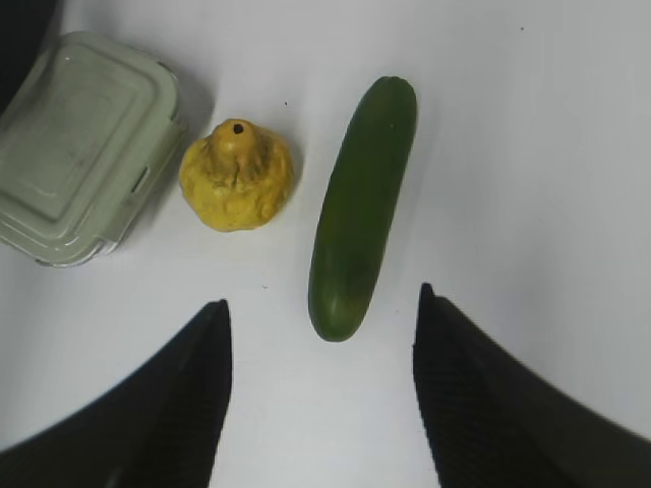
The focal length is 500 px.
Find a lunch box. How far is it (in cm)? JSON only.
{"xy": [82, 142], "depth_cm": 30.7}
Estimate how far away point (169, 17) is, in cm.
38.7
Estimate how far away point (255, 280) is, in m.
0.344
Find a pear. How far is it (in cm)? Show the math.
Position in the image: (236, 176)
Endpoints: (192, 209), (286, 143)
Apparent span = √((286 - 192)² + (209 - 143)²) = 115 px
Actual span ≈ 7.1 cm
Depth = focal length · actual span / apparent span = 500 · 7.1 / 115 = 30.9 cm
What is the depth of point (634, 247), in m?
0.322
